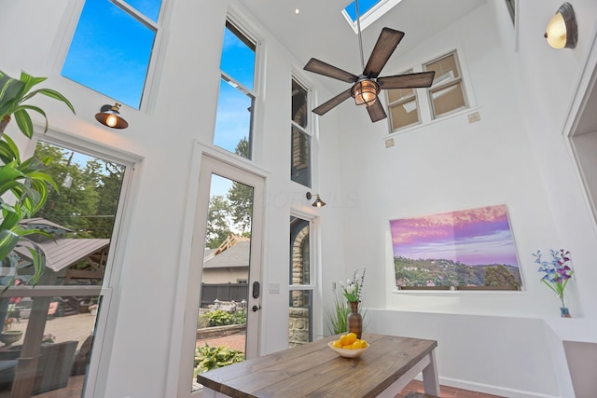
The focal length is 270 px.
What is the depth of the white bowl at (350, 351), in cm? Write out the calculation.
Endpoints: (327, 344), (368, 346)
Actual size ≈ 25.1 cm
Apparent size = sqrt((368 - 327)^2 + (346 - 344)^2) = 41 px
Distance from the camera = focal length * actual size / apparent size = 270 * 25.1 / 41 = 165.3 cm
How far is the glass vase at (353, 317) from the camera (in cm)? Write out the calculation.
Endpoints: (357, 301), (357, 338)
Actual size ≈ 28.0 cm
Apparent size = 338 - 301 = 37 px
Distance from the camera = focal length * actual size / apparent size = 270 * 28.0 / 37 = 204.3 cm
